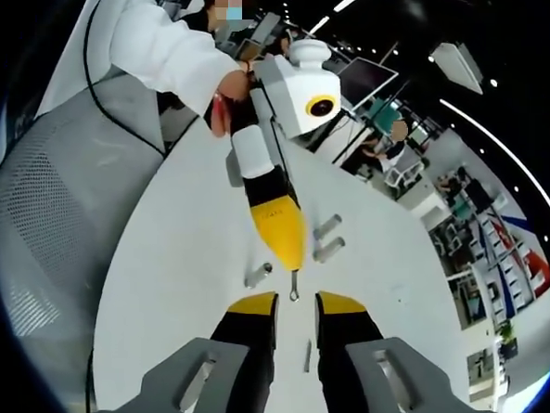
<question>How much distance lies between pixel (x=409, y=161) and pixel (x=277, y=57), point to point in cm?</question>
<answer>285.8</answer>
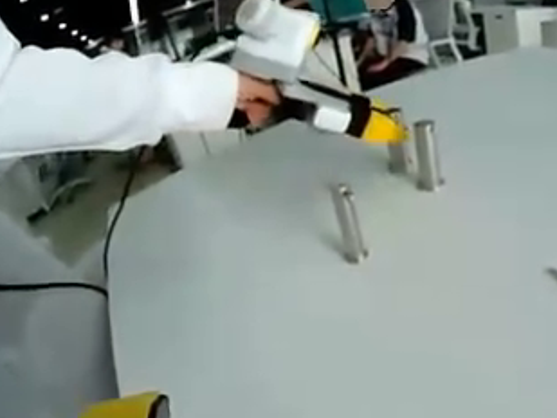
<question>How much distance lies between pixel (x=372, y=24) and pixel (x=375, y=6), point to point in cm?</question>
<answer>41.8</answer>
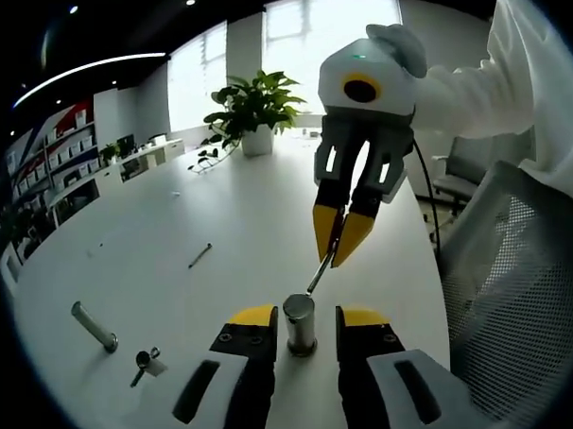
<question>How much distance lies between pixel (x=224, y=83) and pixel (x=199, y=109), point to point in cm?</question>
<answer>72.7</answer>
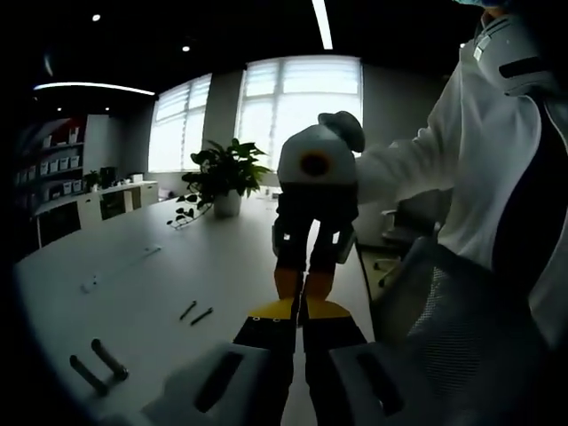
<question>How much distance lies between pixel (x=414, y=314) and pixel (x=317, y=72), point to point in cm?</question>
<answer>285.5</answer>
